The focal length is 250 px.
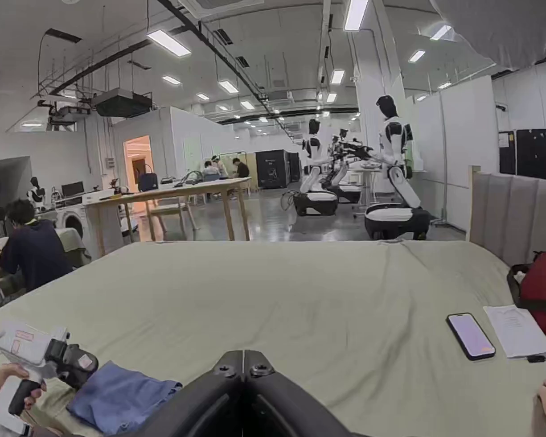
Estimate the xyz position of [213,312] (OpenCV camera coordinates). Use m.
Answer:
(-0.162, 0.257, 0.647)

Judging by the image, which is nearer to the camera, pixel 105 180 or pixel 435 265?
pixel 435 265

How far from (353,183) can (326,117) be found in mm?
4365

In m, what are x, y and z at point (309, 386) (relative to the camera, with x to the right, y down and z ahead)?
(0.071, 0.292, 0.376)

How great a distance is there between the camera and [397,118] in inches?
92.06

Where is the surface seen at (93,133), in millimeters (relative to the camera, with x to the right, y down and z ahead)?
(-5593, -2917, 6433)

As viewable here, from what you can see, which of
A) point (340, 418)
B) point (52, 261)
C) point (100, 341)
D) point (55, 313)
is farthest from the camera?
point (52, 261)

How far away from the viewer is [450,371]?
353mm

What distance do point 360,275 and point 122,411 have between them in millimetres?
785

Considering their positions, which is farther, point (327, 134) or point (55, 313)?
point (327, 134)

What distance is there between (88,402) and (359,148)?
2.586 m

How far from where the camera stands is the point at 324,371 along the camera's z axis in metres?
0.412

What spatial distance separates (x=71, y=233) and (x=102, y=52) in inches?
206.04

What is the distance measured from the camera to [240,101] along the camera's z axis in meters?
8.293

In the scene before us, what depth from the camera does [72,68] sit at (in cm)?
424.3

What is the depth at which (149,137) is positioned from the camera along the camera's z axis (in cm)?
695.5

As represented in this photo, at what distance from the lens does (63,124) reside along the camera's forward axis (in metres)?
5.704

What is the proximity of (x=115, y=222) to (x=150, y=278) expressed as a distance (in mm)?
2355

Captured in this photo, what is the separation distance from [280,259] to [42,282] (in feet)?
4.797

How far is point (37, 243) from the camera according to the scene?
1.101 meters

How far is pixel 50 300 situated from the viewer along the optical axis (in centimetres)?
70.2

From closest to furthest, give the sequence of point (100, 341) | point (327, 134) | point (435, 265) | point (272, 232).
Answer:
point (100, 341), point (435, 265), point (272, 232), point (327, 134)

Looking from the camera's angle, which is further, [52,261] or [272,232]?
[272,232]
